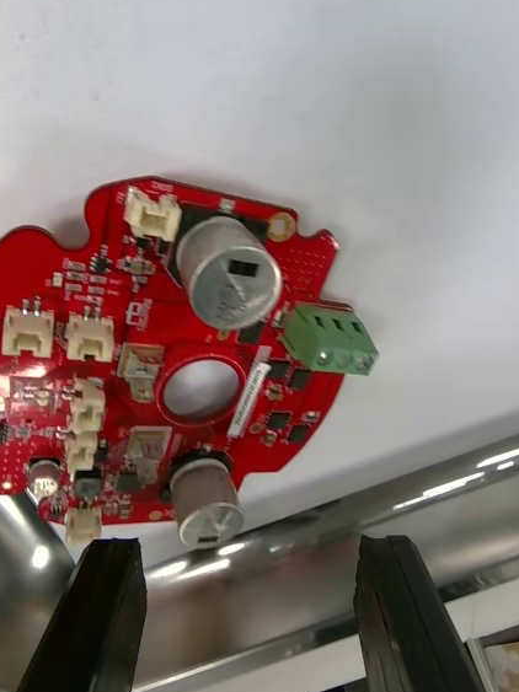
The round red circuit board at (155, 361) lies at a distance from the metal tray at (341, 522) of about 83 mm.
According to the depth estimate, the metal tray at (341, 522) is 149 mm from the camera.
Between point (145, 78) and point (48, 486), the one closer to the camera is point (145, 78).
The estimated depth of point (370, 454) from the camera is 146 mm.
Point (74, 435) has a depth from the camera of 103 mm.
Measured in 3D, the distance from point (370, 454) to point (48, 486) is 89 mm.
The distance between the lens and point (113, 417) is 109 mm.
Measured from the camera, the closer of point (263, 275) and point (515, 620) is point (263, 275).
